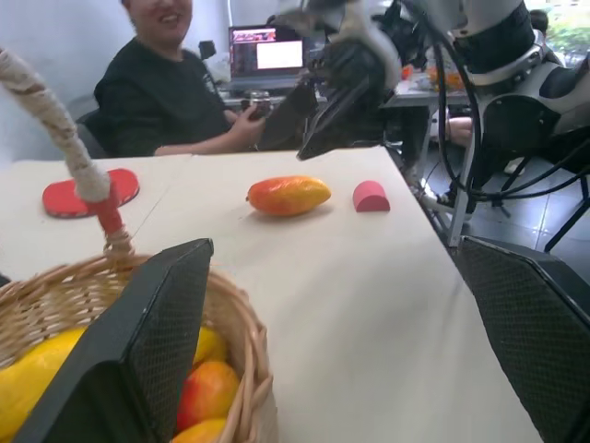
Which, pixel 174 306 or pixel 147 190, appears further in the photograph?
pixel 147 190

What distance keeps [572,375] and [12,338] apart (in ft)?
1.073

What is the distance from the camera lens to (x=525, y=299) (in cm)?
7.4

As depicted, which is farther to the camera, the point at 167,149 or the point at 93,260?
the point at 167,149

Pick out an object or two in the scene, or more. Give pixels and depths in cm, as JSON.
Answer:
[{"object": "person", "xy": [175, 91], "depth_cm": 94.5}]

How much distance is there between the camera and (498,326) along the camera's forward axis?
0.277ft

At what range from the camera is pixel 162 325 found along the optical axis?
6.8 cm

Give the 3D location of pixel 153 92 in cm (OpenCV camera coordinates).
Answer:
(-35.7, -32.9, 91.0)

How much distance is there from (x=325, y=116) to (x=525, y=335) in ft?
0.740

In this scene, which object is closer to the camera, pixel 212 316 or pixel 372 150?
pixel 212 316

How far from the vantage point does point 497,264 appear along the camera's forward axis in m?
0.085

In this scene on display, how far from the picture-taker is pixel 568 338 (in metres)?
0.064

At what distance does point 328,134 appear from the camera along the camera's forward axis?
0.275 meters

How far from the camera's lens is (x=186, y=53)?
3.230 feet

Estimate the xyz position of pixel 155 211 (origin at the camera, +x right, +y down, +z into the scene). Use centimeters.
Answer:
(-22.7, -1.9, 58.8)

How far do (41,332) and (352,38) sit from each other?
323mm

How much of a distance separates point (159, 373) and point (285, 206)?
1.516ft

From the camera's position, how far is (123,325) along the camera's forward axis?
0.202 feet
